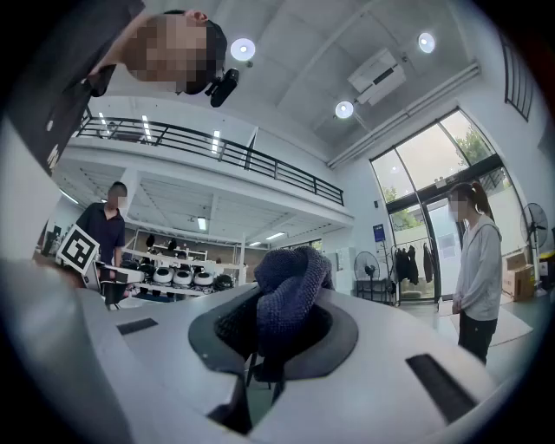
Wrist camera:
Find the depth of the surface at [197, 132]. Measure in m.
2.15m.
Find the depth of the surface at [251, 216]. Measure in m.
3.73m.
Find the depth of the surface at [178, 205]. Measure in m.
3.05m.
Find the depth of the surface at [334, 203]. Measure in m.
3.30m.
Find the depth of the surface at [273, 109]. Measure in m.
3.51m.
